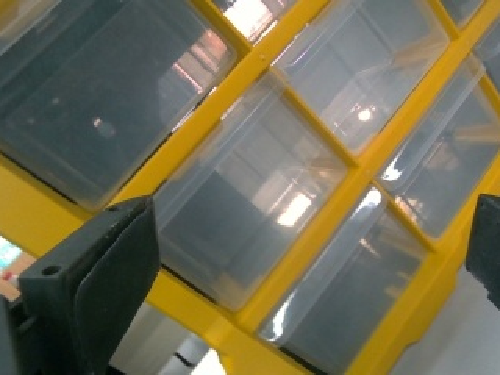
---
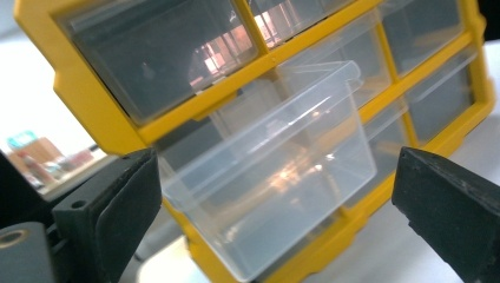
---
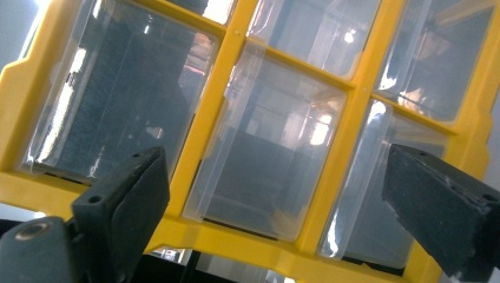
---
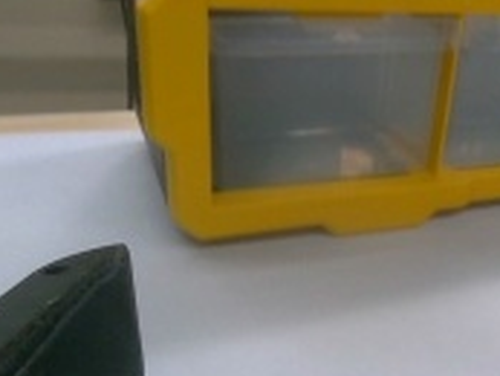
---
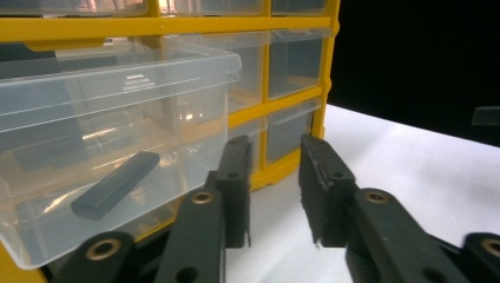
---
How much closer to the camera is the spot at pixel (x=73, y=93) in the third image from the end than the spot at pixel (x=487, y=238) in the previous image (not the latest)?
16.4 centimeters
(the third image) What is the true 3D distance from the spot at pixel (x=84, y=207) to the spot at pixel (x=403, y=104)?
approximately 20.7 centimeters
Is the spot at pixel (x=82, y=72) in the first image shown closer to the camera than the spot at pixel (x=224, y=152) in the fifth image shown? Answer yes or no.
no
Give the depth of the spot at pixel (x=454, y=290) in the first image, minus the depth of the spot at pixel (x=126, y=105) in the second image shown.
5.0 centimeters
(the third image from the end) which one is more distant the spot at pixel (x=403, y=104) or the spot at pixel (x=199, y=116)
the spot at pixel (x=403, y=104)
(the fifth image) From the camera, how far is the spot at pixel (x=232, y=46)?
approximately 23.5 centimeters
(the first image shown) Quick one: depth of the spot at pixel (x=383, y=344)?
approximately 22.2 centimeters
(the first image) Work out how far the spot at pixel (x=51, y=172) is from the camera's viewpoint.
approximately 16.6 centimeters
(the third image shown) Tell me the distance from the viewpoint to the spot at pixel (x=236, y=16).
approximately 15.8 centimeters
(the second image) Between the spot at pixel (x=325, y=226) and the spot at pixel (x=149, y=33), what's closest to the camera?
the spot at pixel (x=149, y=33)
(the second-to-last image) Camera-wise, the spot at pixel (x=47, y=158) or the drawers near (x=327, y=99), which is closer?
the drawers near (x=327, y=99)
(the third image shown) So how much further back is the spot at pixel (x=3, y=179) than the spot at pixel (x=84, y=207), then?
approximately 7.4 centimeters
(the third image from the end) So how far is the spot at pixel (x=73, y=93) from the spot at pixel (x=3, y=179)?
approximately 5.6 centimeters
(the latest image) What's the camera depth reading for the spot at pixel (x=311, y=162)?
approximately 9.0 centimeters
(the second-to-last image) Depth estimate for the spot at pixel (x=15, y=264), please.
approximately 28.7 centimeters
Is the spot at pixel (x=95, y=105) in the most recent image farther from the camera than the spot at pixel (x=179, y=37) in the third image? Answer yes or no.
no
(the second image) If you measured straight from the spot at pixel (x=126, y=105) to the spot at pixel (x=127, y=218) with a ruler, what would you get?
approximately 13.4 centimeters
